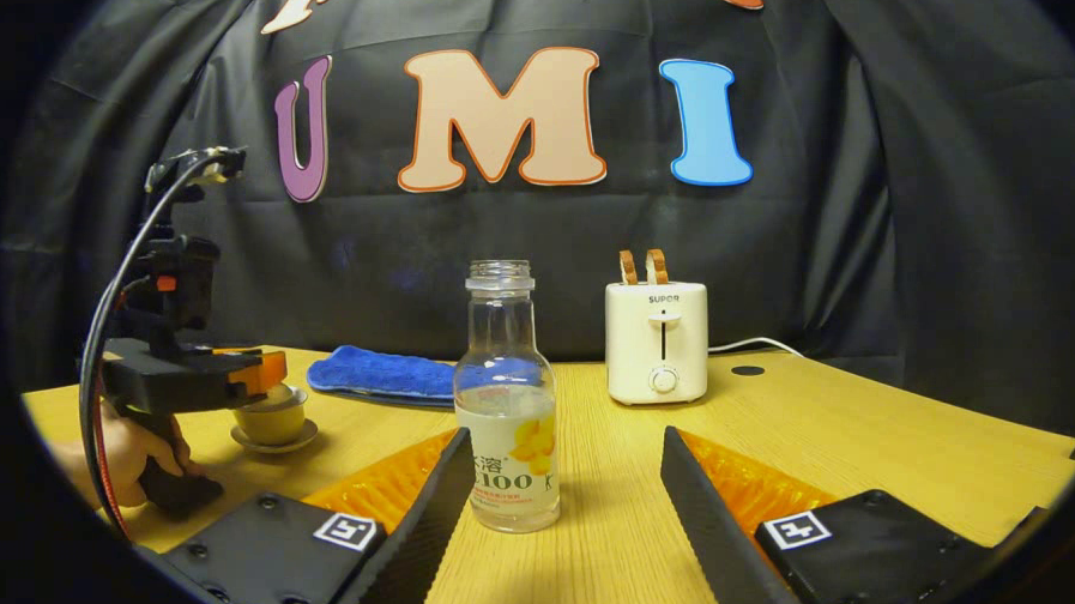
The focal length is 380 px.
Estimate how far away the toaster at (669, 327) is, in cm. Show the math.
True size ≈ 14.7 cm
Edges: (605, 327), (708, 327)
Size in pixels = 708 - 605 = 103 px
Depth = focal length · true size / size in pixels = 380 · 14.7 / 103 = 54.2 cm
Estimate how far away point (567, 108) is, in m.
0.726
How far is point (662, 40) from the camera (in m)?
0.730
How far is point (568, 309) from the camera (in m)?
0.756
